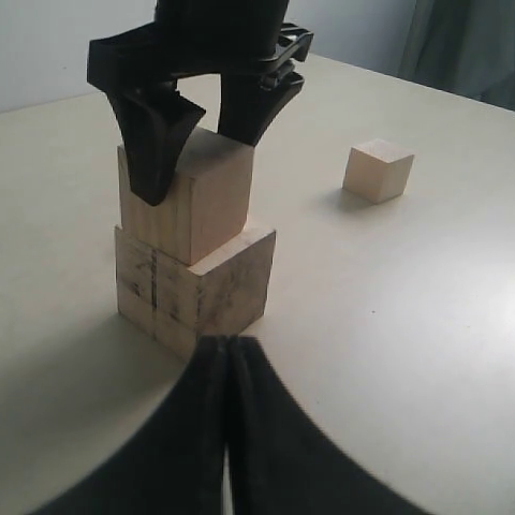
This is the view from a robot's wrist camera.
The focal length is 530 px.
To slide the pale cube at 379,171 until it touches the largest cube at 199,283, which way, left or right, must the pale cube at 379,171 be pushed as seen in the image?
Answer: left
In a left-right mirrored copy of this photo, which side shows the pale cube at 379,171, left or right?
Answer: left
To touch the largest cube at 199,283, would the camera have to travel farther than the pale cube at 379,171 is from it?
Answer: no
